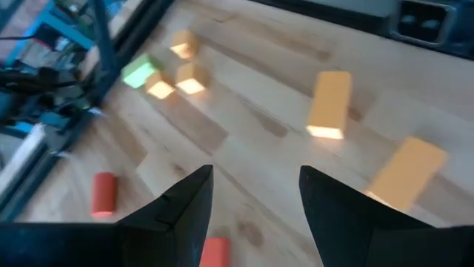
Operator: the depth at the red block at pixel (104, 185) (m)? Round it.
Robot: Roughly 0.36 m.
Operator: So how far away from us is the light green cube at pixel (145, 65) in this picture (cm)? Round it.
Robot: It's 41 cm away.
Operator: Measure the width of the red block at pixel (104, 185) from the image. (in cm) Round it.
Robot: 3 cm
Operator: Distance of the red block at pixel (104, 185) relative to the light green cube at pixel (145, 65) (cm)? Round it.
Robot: Approximately 21 cm.
